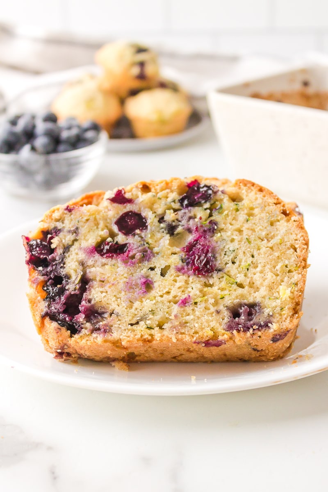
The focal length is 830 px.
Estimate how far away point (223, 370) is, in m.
0.322
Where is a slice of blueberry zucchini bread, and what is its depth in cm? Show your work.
Position in the image: (168, 272)
Edge pixels: (29, 280), (306, 266)
Apparent size = √((306 − 29)² + (280 − 266)²) = 277 px
True size ≈ 11.0 cm
Depth = focal length × true size / apparent size = 830 × 11.0 / 277 = 33.0 cm
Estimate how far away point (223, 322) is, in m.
0.324
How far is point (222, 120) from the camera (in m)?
0.454
